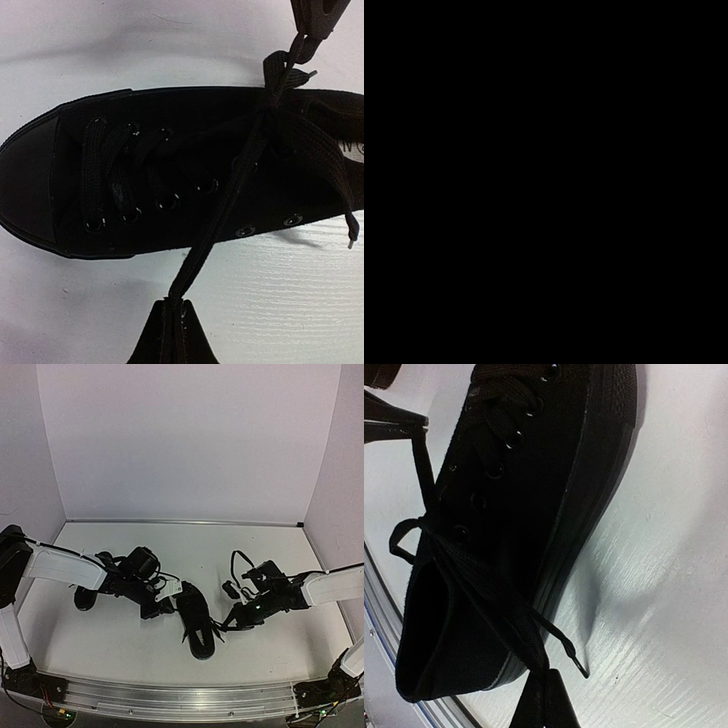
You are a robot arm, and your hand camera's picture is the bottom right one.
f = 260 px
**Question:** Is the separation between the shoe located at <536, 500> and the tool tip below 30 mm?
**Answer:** no

